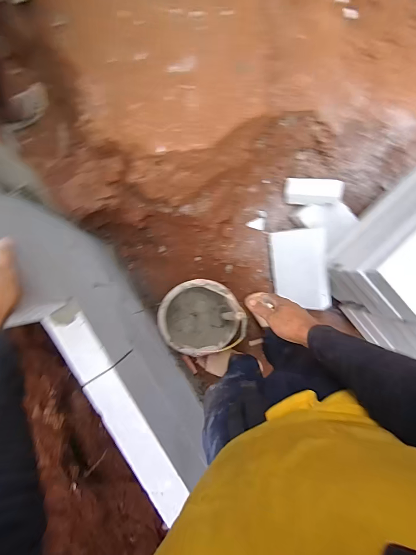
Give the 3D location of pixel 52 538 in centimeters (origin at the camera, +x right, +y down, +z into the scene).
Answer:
(-34.2, 57.3, 68.0)

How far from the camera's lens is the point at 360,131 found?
120.1 cm

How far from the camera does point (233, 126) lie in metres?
0.882

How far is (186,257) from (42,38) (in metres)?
1.001

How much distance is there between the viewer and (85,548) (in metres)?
0.734

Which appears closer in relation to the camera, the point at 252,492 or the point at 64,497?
the point at 252,492

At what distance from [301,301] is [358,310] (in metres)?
0.220

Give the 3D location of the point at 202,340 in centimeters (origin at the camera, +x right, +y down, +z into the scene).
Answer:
(-2.2, 26.4, 130.7)

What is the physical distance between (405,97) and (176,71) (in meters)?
1.007

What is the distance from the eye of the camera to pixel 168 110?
87.1 centimetres

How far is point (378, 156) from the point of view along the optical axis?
1290mm

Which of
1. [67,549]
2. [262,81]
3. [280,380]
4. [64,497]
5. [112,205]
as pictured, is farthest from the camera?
[112,205]

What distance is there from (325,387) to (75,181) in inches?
35.07

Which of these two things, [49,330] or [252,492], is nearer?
[252,492]

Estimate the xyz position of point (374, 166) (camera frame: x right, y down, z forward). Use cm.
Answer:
(70.7, -47.0, 131.6)

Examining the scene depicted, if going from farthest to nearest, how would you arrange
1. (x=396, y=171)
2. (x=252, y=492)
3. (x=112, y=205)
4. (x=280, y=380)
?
(x=396, y=171) > (x=112, y=205) > (x=280, y=380) > (x=252, y=492)

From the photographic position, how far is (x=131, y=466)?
64.3 centimetres

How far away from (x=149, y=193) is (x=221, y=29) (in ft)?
1.676

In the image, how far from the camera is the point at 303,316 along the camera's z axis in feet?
1.802

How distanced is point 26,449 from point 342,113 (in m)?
1.252

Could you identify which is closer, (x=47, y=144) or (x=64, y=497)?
(x=64, y=497)

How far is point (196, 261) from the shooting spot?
1291 millimetres

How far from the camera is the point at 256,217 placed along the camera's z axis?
1269mm
